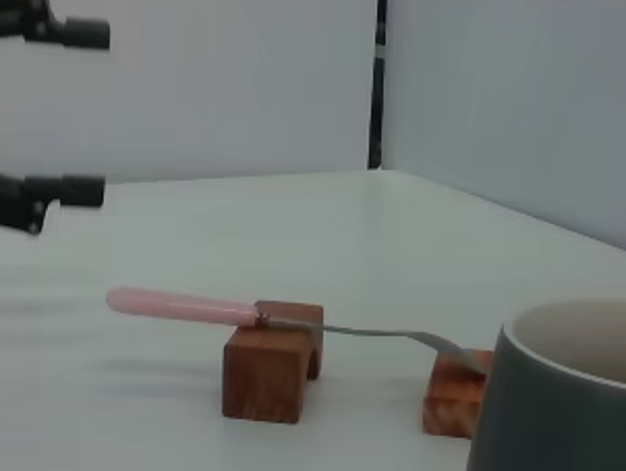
- Is there a pink spoon in this image? Format: JSON
- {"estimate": true}
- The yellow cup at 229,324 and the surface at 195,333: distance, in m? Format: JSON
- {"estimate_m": null}
